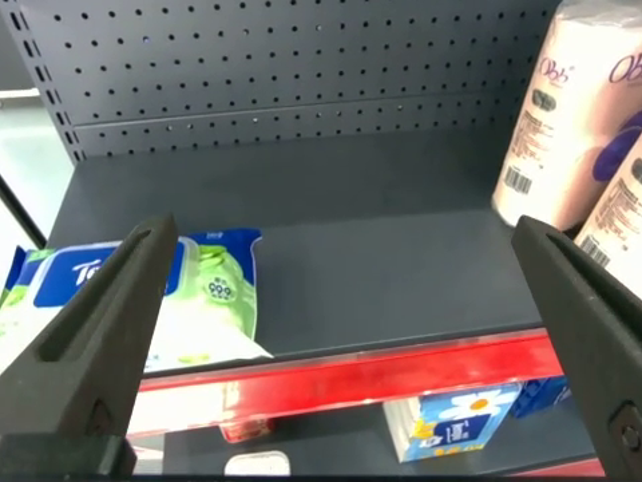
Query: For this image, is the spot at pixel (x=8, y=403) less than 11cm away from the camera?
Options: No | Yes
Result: Yes
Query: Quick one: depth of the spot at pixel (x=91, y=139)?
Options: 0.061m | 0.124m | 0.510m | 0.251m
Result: 0.510m
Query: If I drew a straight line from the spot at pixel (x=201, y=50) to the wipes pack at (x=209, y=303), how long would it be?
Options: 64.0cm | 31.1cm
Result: 31.1cm
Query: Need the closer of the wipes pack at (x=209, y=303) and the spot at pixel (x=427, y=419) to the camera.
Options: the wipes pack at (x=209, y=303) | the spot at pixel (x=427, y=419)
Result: the wipes pack at (x=209, y=303)
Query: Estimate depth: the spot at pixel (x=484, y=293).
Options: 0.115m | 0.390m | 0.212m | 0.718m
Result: 0.390m
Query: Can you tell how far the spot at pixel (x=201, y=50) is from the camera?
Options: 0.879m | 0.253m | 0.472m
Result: 0.472m
